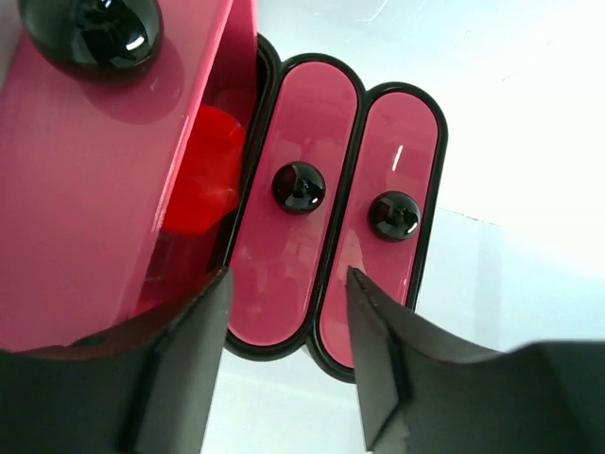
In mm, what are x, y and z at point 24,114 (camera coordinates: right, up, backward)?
(-74, 31, -97)

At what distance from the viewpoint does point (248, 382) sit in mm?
534

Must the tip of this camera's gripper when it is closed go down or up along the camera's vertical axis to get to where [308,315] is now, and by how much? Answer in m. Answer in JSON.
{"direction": "down", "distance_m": 0.031}

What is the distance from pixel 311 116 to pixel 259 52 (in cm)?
5.4

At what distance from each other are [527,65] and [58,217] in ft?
1.581

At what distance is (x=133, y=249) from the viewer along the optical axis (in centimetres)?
9.8

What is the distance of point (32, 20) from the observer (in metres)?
0.081

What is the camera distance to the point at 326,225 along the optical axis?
0.728 ft

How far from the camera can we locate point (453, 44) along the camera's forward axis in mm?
405

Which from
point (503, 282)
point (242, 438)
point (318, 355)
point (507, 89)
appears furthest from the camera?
point (503, 282)

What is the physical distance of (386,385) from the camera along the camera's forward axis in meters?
0.080

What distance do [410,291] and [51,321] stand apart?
0.184m

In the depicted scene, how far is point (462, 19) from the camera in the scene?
0.377m

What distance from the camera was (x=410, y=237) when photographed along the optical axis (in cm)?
22.8

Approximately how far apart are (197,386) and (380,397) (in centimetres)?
5.1

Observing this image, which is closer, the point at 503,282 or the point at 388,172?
the point at 388,172

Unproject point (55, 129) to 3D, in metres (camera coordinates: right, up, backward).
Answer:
(-0.066, 0.028, -0.098)

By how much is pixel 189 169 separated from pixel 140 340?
0.277 ft

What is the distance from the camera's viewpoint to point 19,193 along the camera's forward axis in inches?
3.74

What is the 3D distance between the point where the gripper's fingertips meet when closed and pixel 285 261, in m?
0.065

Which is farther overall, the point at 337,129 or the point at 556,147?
the point at 556,147

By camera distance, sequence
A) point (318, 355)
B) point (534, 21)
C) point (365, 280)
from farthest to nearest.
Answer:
point (534, 21)
point (318, 355)
point (365, 280)

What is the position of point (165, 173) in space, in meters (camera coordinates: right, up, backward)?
(-0.038, 0.016, -0.102)

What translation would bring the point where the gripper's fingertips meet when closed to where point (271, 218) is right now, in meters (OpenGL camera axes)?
(-0.012, 0.025, -0.067)

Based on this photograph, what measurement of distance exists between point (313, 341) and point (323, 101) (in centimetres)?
14.7

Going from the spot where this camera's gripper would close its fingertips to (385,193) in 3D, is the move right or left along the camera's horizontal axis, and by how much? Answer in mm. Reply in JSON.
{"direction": "right", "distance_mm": 54}
